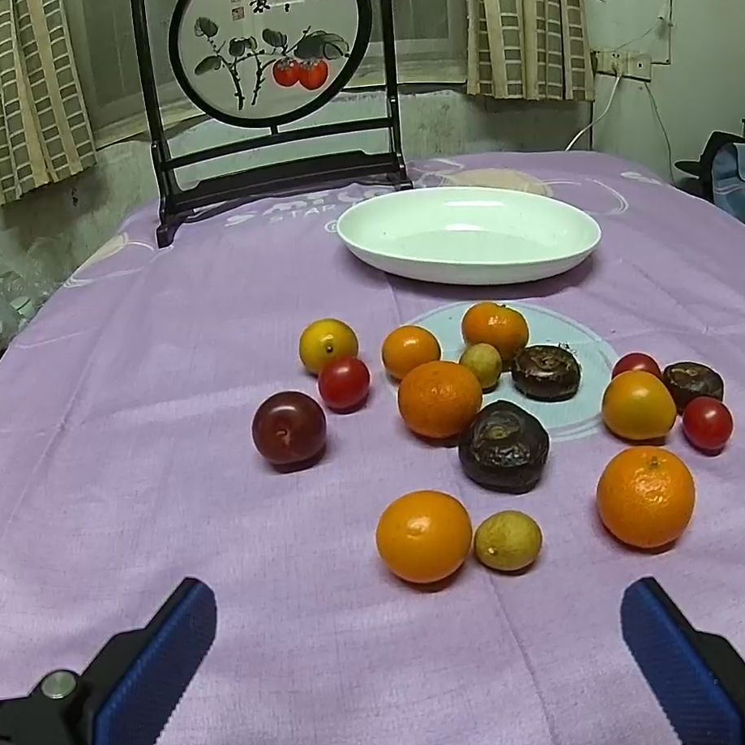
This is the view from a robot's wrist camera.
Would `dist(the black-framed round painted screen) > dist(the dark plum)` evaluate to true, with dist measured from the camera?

yes

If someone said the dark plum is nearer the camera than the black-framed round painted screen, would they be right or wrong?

right

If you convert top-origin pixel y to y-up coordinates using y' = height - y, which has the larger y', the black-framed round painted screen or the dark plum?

the black-framed round painted screen

